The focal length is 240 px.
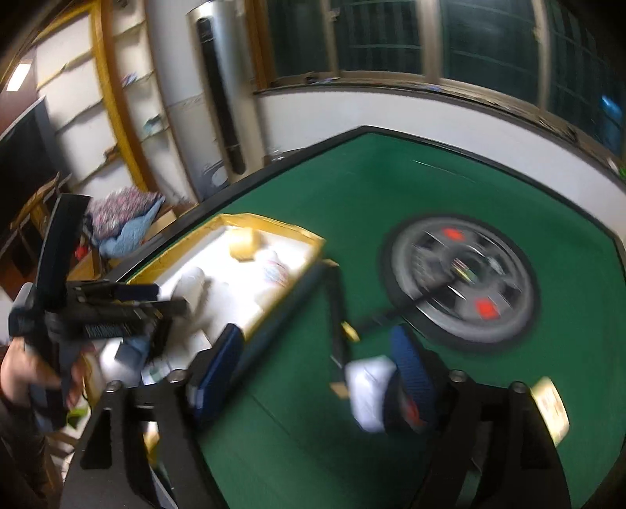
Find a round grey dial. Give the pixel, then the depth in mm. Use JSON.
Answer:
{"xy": [462, 286], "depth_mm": 238}

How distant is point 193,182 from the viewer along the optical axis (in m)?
1.757

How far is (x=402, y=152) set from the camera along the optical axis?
0.514m

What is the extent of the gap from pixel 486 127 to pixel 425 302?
3.846 ft

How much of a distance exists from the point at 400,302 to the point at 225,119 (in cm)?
174.4

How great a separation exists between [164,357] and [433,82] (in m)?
1.532

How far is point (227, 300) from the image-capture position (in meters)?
0.261

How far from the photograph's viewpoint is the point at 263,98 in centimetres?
155.7

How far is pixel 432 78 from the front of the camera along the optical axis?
89.6 cm

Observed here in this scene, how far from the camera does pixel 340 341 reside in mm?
204

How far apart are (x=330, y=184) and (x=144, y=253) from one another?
363 millimetres

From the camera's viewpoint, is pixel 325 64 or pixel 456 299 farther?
pixel 325 64

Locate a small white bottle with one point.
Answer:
[368,392]

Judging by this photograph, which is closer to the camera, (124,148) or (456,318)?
(456,318)

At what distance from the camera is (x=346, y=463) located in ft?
0.458

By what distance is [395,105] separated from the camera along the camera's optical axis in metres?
1.058

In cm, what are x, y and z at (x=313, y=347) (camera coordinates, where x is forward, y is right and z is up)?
(21.6, 0.0, -7.7)

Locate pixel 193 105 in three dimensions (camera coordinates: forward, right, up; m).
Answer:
(1.434, -0.966, 1.281)

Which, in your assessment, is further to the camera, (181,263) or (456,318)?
(181,263)
